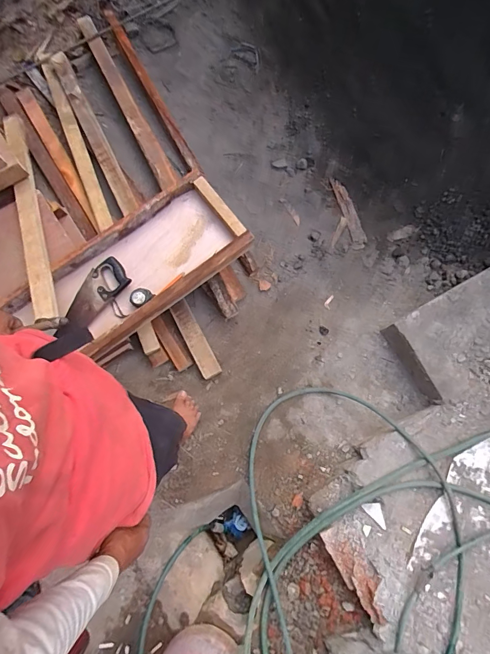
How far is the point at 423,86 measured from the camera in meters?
1.387

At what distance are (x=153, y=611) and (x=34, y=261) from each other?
3.784 feet

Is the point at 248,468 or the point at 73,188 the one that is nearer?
the point at 248,468

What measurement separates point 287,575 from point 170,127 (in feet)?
5.488

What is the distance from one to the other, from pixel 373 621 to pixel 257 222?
1342 mm

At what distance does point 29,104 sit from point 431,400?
6.260 ft

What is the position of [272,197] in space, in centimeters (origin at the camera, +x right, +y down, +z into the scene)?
(11.1, -51.4, 146.7)

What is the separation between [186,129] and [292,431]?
4.172 ft

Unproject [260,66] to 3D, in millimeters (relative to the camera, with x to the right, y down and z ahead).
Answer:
(67, -1095, 1557)

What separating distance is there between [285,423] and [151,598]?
702 mm

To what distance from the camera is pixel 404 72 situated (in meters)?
1.413

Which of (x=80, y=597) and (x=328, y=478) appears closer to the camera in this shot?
(x=80, y=597)

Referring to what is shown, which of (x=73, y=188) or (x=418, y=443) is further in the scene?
(x=73, y=188)

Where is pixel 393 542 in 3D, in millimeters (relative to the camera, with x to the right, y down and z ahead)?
(435, 630, 1081)

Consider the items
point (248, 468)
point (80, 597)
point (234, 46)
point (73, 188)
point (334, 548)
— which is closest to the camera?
point (80, 597)

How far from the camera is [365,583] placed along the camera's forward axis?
1.057 meters

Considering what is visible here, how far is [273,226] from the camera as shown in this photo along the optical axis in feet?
4.755

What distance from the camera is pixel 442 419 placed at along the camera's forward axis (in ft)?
3.810

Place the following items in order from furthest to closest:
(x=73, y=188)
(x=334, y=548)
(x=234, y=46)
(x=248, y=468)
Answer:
(x=234, y=46), (x=73, y=188), (x=248, y=468), (x=334, y=548)

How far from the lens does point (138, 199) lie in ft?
4.608

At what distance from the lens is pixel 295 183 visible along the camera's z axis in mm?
1466

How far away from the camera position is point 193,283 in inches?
45.65

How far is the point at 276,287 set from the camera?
4.593 feet
